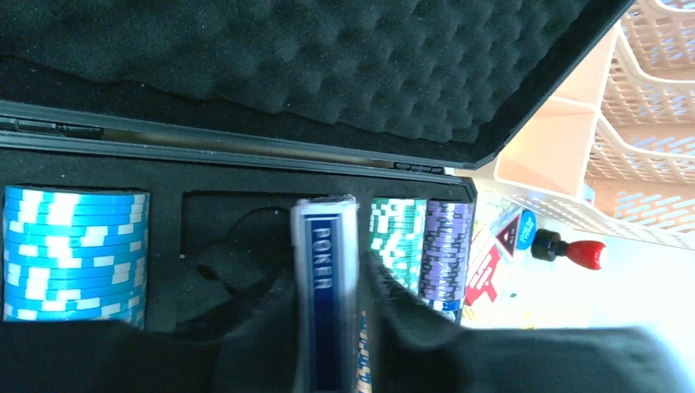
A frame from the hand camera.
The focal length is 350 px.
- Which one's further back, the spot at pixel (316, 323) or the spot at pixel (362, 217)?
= spot at pixel (362, 217)
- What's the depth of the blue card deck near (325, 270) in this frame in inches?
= 4.5
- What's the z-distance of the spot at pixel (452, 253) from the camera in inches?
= 9.3
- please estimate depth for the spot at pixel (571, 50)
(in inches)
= 8.5
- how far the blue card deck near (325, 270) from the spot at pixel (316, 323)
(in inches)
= 0.7
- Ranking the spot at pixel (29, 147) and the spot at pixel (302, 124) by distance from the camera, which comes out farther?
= spot at pixel (302, 124)
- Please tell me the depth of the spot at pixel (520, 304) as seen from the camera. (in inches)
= 18.2
